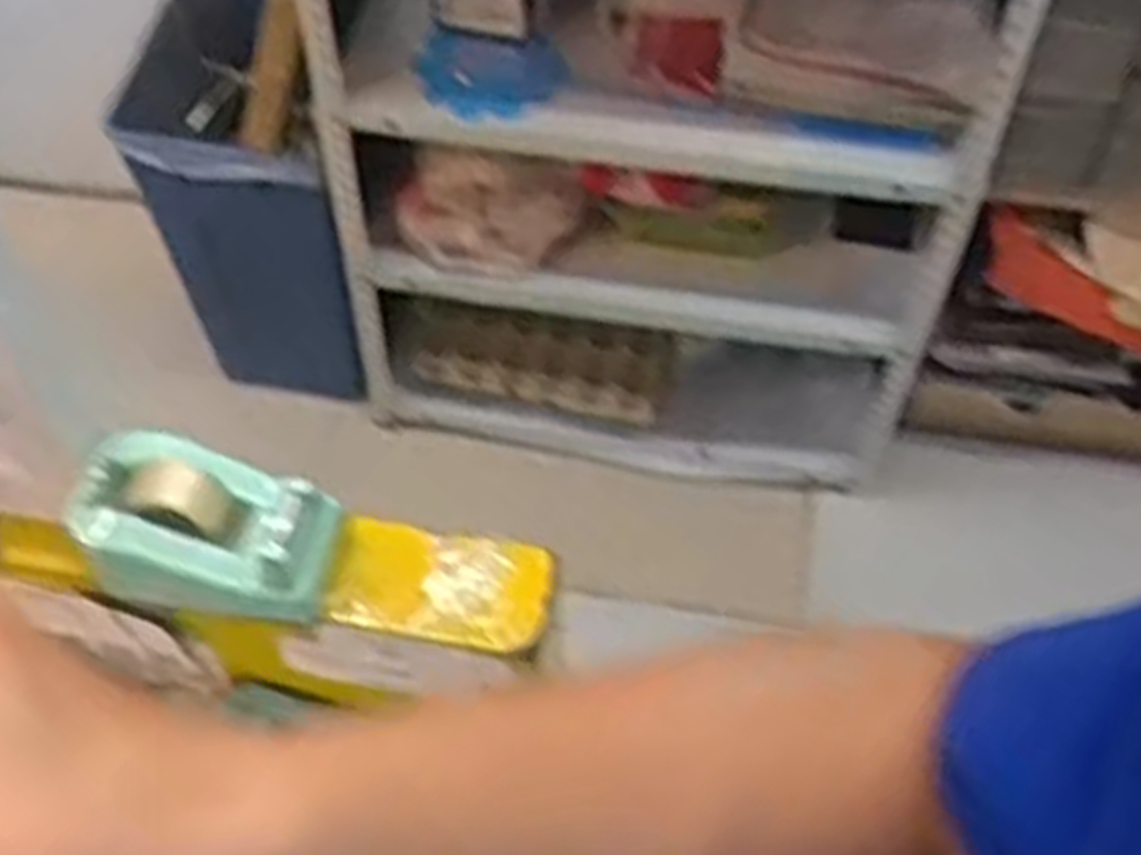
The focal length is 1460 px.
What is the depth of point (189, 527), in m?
0.564
